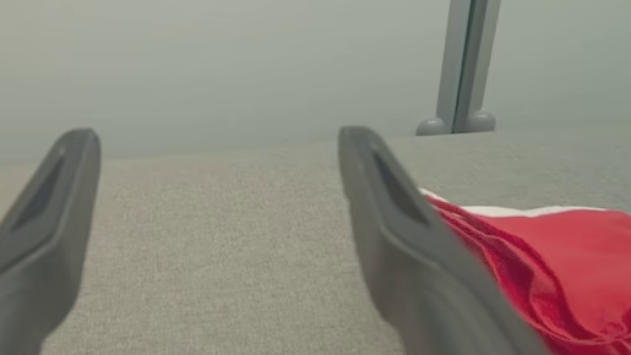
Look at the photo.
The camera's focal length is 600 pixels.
Query: When you look at this picture and think about how far things are from the camera, which would you say is nearer, point x=436, y=261 or point x=464, y=97? Reply in plain English.
Result: Looks like point x=436, y=261.
Query: When you look at this picture and think about how far things are from the camera, which would you say is nearer, point x=129, y=113 or point x=575, y=197? Reply in plain English.
Result: Looks like point x=575, y=197.
Query: When you look at this picture and think about how far things are from the camera, which would you say is nearer, point x=532, y=53 or point x=227, y=191? Reply in plain English.
Result: Looks like point x=227, y=191.
Query: Say the depth of point x=124, y=149. Reply in plain English.
Result: That's 78 cm.
Query: Compute the norm of the vector from point x=575, y=197 to point x=436, y=261. Reply in plain English.
Result: roughly 41 cm
